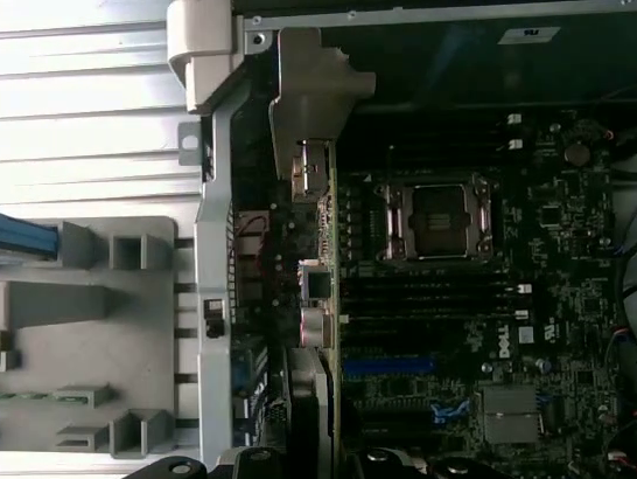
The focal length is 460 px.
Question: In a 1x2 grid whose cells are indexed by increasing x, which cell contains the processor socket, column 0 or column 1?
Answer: column 1

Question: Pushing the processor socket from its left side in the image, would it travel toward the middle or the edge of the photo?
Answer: the edge

